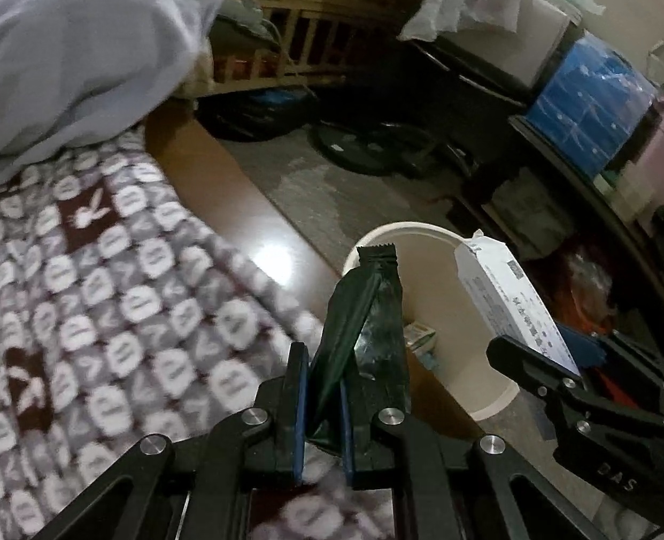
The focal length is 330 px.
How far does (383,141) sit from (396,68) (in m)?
0.306

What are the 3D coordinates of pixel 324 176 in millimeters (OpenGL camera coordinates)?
(-24, 303, -1040)

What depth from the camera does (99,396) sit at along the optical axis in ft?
0.458

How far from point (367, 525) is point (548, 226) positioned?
97.7cm

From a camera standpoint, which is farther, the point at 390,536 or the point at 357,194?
the point at 357,194

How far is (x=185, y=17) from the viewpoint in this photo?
0.712 feet

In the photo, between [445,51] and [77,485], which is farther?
[445,51]

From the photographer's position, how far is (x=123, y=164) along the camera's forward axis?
229 millimetres

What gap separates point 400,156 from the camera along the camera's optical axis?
1.172 m

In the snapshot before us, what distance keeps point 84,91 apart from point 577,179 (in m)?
0.995

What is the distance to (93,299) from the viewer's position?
0.568 feet

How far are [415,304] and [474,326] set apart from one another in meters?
0.112

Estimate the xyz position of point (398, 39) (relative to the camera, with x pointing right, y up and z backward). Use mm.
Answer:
(210, 708, -820)

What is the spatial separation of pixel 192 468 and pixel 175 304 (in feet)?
0.488

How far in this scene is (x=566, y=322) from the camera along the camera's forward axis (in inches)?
30.86

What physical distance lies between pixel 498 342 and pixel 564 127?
892mm

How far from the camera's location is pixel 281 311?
0.620 ft

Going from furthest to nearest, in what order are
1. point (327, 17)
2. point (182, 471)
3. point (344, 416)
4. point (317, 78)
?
point (317, 78) > point (327, 17) > point (344, 416) > point (182, 471)

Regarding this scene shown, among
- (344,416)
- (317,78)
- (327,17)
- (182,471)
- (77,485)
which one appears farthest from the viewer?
(317,78)

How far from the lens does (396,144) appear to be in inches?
47.62

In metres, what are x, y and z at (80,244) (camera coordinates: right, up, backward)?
(-0.182, 0.020, -0.188)

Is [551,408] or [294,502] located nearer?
[551,408]

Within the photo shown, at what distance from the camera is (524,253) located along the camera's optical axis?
0.901 metres
